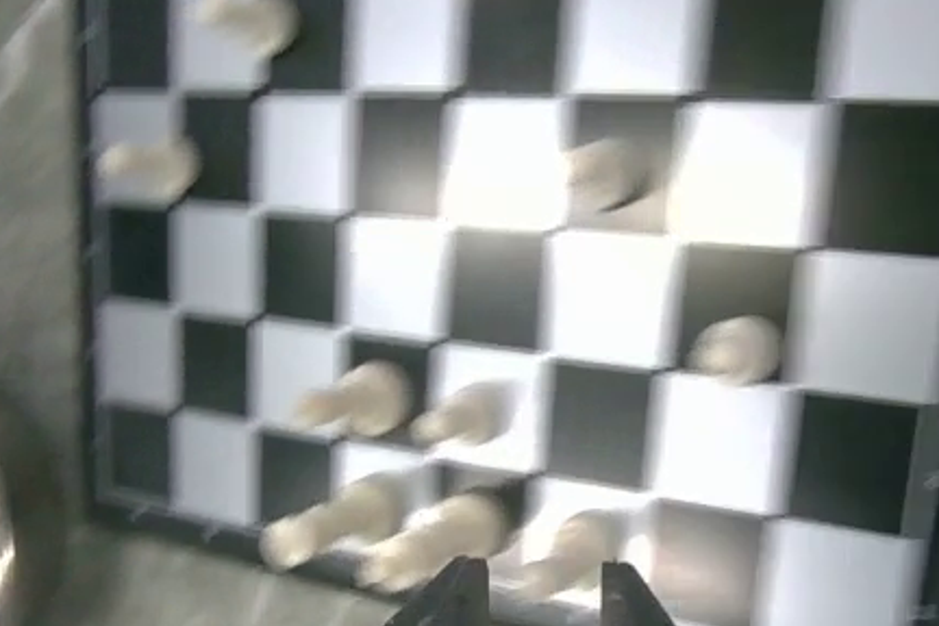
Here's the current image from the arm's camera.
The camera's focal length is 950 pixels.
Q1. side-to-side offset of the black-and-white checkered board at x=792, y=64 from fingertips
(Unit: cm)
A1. 5.3 right

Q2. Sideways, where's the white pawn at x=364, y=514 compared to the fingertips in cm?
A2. 5.4 left

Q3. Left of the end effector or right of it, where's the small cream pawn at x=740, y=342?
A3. right

